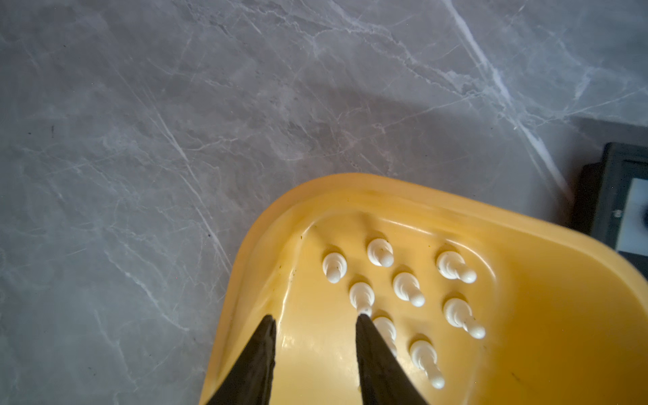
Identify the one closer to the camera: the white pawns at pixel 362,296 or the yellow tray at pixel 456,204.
The yellow tray.
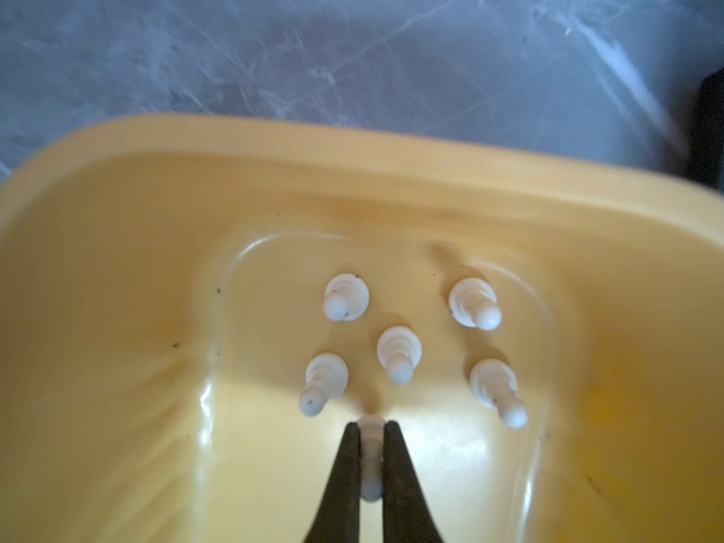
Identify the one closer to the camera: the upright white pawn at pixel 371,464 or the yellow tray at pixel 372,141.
The yellow tray.
